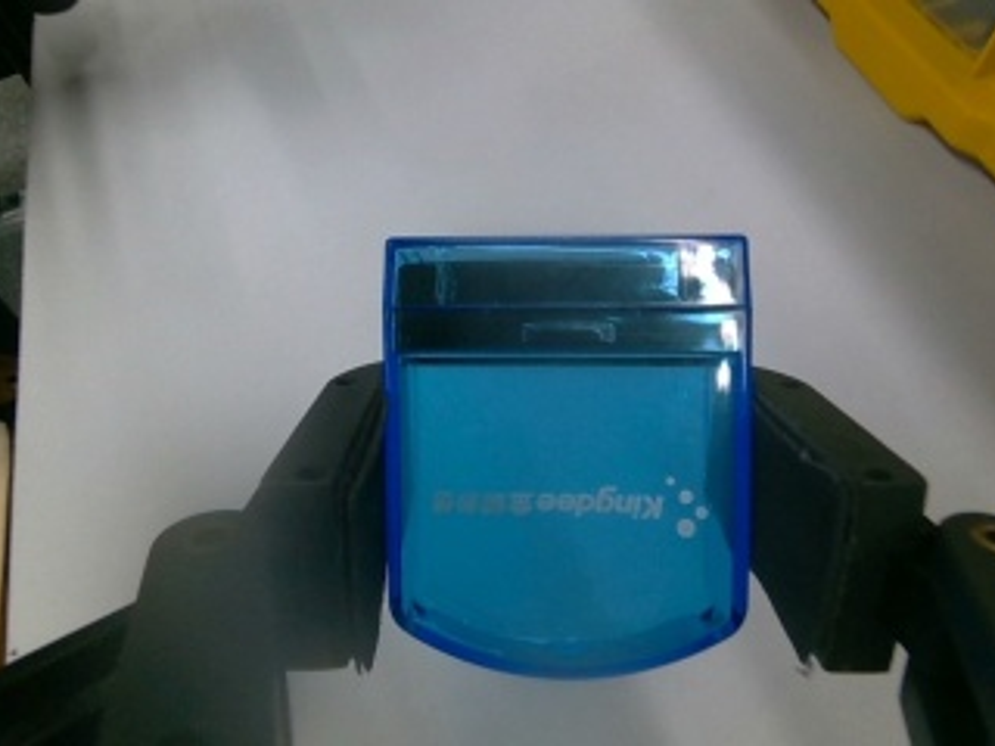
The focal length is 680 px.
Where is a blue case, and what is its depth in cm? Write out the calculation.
Position in the image: (570, 371)
Opposite edges: (567, 240), (567, 676)
Apparent span = 676 − 240 = 436 px
Real span ≈ 5.3 cm
Depth = focal length × real span ÷ apparent span = 680 × 5.3 ÷ 436 = 8.3 cm
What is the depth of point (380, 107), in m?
0.292
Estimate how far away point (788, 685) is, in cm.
17.4
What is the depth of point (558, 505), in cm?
8.3
